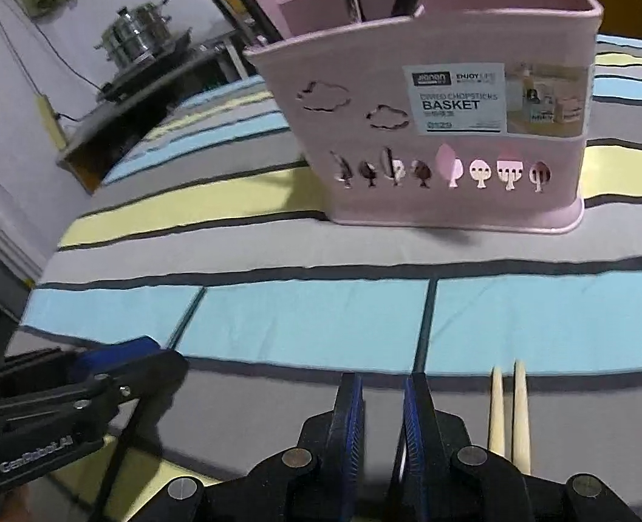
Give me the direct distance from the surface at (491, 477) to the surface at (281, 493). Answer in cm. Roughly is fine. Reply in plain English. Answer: Straight-line distance, the surface at (491, 477) to the surface at (281, 493): 4cm.
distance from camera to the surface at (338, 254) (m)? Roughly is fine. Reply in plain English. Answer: The surface at (338, 254) appears at a camera distance of 0.19m.
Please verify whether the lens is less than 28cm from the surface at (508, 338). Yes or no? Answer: Yes.
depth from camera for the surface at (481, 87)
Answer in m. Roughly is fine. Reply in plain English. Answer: The camera sees the surface at (481, 87) at a depth of 0.12m.
